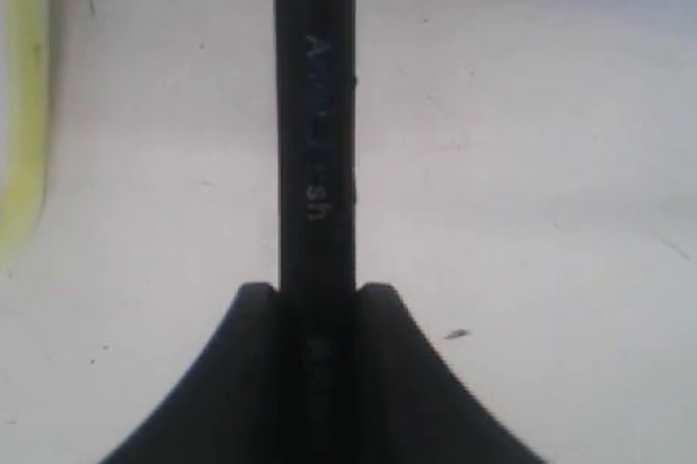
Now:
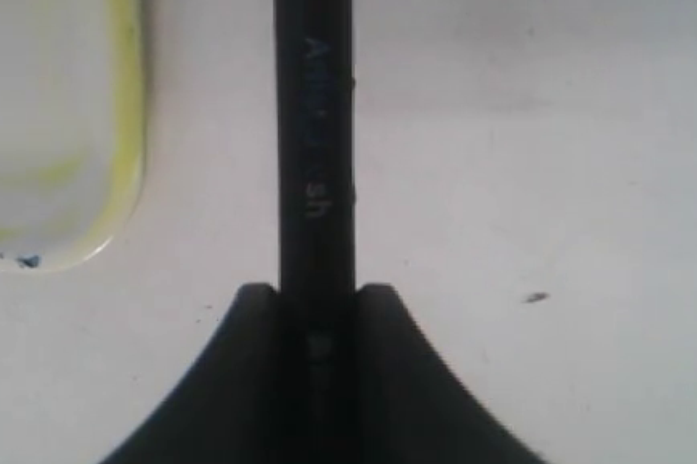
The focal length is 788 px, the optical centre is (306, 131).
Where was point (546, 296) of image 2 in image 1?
[467, 332]
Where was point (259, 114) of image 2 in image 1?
[179, 144]
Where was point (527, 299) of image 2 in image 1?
[449, 335]
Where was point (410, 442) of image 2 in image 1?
on the gripper
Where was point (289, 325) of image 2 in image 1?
on the gripper
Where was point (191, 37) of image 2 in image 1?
[106, 56]
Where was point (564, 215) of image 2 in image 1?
[486, 255]
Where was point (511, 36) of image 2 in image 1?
[451, 77]
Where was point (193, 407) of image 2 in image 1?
on the gripper
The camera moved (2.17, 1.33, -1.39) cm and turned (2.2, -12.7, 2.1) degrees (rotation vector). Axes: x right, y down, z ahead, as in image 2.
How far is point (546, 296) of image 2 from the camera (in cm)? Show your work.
In image 1: (467, 332)
Lens distortion: small
With the camera's turn undone = (467, 332) rotated by (-2.2, 12.7, -2.1) degrees = (673, 371)
Shift in x = 673 - 546 = 127 px
Pixels from centre = 673 - 306 = 367 px
Depth = (focal length × move right - pixels from centre × move ahead) / shift = (788 × 2.17 - 367 × (-1.39)) / 127 = (1709.96 - (-510.13)) / 127 = 2220.09 / 127 = 17.5 cm
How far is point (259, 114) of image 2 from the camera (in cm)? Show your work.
In image 1: (179, 144)
Lens distortion: small
With the camera's turn undone = (179, 144) rotated by (-2.2, 12.7, -2.1) degrees = (356, 176)
Shift in x = 356 - 259 = 97 px
Pixels from centre = 356 - 306 = 50 px
Depth = (focal length × move right - pixels from centre × move ahead) / shift = (788 × 2.17 - 50 × (-1.39)) / 97 = (1709.96 - (-69.5)) / 97 = 1779.46 / 97 = 18.3 cm
